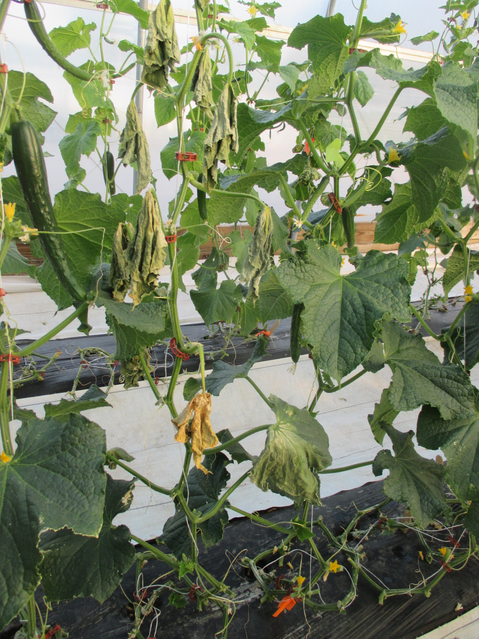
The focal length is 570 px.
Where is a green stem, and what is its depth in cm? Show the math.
Position in the image: (52, 332)
Endpoints: (20, 356), (88, 305)
Apparent size = √((88 − 20)² + (356 − 305)²) = 85 px
Actual size ≈ 10.3 cm
Distance from the camera = focal length × actual size ÷ apparent size = 570 × 10.3 ÷ 85 = 69.1 cm
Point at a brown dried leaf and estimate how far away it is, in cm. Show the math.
Position in the image: (146, 250)
Endpoints: (137, 303), (151, 188)
Apparent size = √((151 − 137)² + (303 − 188)²) = 116 px
Actual size ≈ 13.6 cm
Distance from the camera = focal length × actual size ÷ apparent size = 570 × 13.6 ÷ 116 = 66.8 cm
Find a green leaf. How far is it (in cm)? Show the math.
Position in the image: (343, 301)
Endpoints: (324, 245), (364, 357)
Apparent size = √((364 − 324)² + (357 − 245)²) = 119 px
Actual size ≈ 16.1 cm
Distance from the camera = focal length × actual size ÷ apparent size = 570 × 16.1 ÷ 119 = 77.1 cm
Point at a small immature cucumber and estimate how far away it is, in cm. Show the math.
Position in the image: (42, 203)
Endpoints: (16, 123), (75, 300)
Apparent size = √((75 − 16)² + (300 − 123)²) = 187 px
Actual size ≈ 21.5 cm
Distance from the camera = focal length × actual size ÷ apparent size = 570 × 21.5 ÷ 187 = 65.5 cm
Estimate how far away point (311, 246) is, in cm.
79.7
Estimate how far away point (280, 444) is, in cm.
81.6
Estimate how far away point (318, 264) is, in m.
0.802
